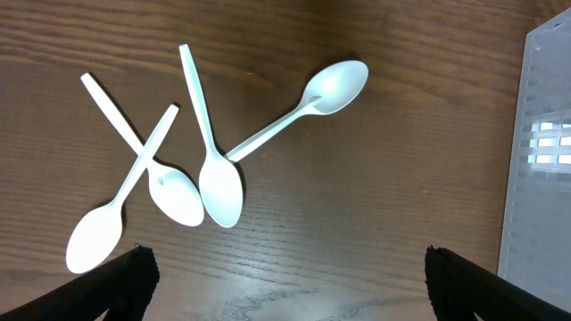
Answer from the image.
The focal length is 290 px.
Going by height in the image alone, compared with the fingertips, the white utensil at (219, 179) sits higher.
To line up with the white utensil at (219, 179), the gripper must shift left.
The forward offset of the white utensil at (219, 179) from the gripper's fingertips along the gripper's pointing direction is 15 centimetres.
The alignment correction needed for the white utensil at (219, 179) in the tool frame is 6 centimetres to the left and 6 centimetres down.
